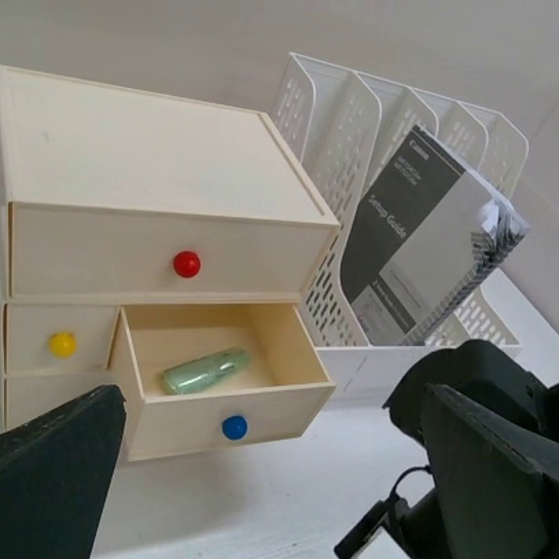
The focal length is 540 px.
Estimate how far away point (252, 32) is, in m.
0.63
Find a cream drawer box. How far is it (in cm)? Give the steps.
Pixel: (128, 179)
Endpoints: (4, 182), (321, 198)
Size in the image = √((321 - 4)² + (198 - 182)²) = 317 px
True size ≈ 22.1 cm
Distance = focal length · true size / size in the image = 540 · 22.1 / 317 = 37.6 cm
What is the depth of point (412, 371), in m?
0.33
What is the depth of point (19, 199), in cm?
30.0
